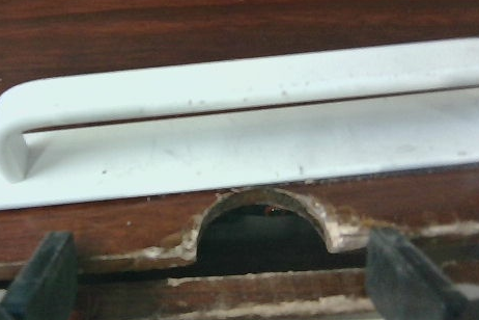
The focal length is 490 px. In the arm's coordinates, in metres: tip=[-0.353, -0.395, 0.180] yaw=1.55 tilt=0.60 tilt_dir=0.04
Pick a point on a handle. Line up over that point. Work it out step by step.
Handle: pixel (418, 67)
Where the gripper would land: (220, 229)
Offset right in the image ≈ 0.059 m
Offset up in the image ≈ 0.045 m
Image right, in the arm's axes = (cos(yaw), sin(yaw)) = (cos(1.55), sin(1.55)) = (0.021, 1.000)
Image up, in the arm's axes = (-sin(yaw), cos(yaw)) = (-1.000, 0.021)
Move = offset right × image right + offset up × image up = 0.059 × (0.021, 1.000) + 0.045 × (-1.000, 0.021) = (-0.044, 0.060) m
Target = tip + move = (-0.353, -0.395) + (-0.044, 0.060) = (-0.397, -0.335) m
Length of the move = √((-0.044)² + 0.060²) = 0.074 m
Lined up before the move (within 0.02 m)? 0.074 ≥ 0.02, so no
